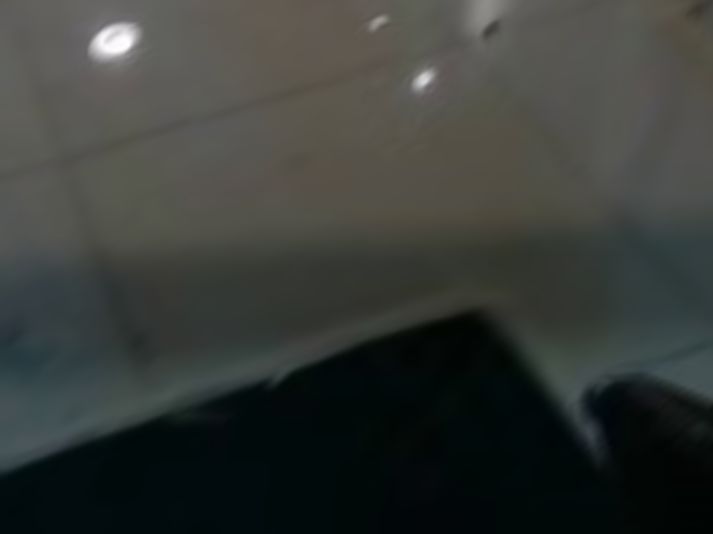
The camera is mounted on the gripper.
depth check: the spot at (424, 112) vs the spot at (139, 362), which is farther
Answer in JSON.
{"value": "spot at (424, 112)"}

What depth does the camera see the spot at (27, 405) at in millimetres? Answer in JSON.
{"value_mm": 1016}

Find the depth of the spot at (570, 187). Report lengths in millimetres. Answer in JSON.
{"value_mm": 1221}

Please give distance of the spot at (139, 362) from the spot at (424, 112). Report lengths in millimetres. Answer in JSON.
{"value_mm": 475}

